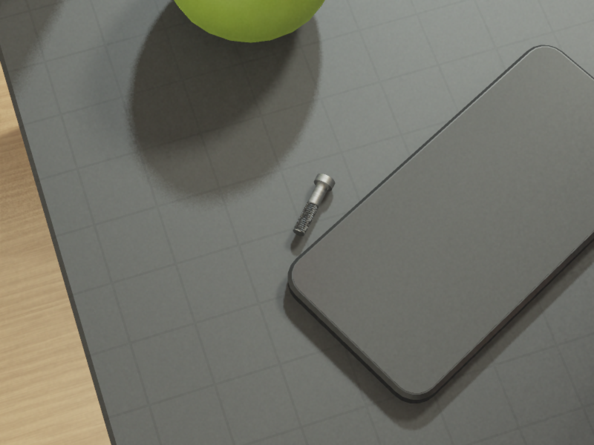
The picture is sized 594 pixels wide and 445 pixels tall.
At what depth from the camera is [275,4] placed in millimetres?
550

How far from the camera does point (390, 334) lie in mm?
537

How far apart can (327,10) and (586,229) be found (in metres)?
0.14

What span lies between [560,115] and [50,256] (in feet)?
3.44

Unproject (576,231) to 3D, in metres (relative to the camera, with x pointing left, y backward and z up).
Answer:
(-0.106, -0.555, -0.003)

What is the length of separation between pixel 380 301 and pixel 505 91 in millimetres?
103

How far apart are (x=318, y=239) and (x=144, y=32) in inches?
4.63

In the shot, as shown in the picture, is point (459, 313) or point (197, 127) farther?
point (197, 127)

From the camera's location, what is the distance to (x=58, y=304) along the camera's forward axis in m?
1.53

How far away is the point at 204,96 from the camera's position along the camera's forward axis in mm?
585

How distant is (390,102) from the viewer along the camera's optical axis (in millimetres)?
585

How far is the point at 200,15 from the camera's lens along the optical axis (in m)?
0.56

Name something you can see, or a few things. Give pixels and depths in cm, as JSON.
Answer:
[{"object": "bolt", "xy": [313, 202], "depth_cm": 56.0}]

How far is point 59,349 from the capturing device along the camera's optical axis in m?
1.51

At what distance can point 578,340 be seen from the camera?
1.792ft

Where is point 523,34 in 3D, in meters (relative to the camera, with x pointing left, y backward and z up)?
(-0.093, -0.598, 0.077)

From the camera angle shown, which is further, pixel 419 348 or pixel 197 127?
pixel 197 127
